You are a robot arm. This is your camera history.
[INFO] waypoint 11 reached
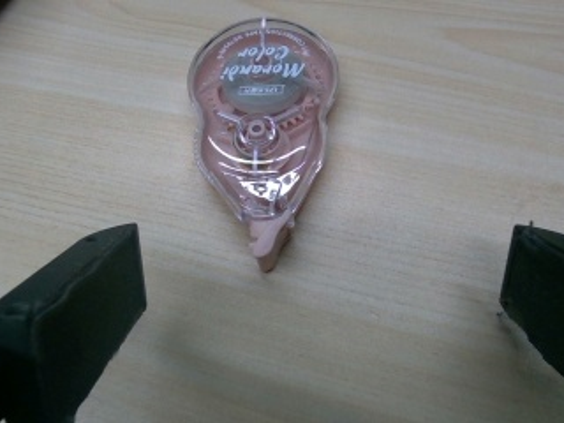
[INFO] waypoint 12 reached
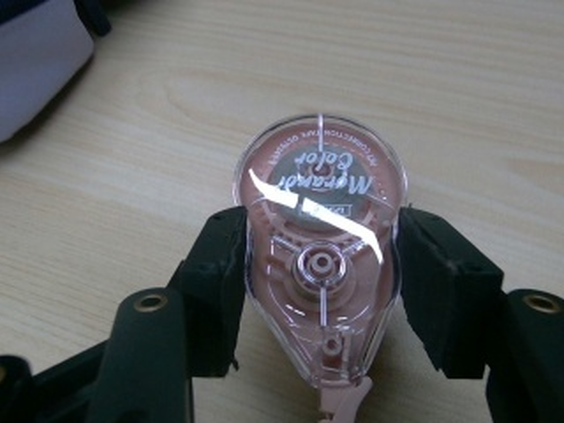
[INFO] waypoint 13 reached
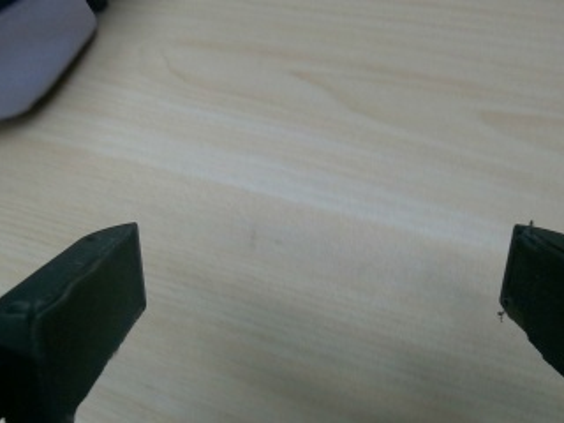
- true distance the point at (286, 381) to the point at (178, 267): 5.5 cm.
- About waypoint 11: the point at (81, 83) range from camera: 15.3 cm.
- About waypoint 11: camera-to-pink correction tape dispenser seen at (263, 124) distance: 11.7 cm.
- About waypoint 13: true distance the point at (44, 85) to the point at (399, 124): 16.5 cm.
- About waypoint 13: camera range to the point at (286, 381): 11.8 cm.
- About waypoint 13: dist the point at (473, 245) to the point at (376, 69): 9.7 cm.
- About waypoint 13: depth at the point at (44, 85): 18.0 cm.
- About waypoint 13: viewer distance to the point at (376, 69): 18.4 cm.
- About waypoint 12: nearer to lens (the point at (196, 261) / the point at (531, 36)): The point at (196, 261).
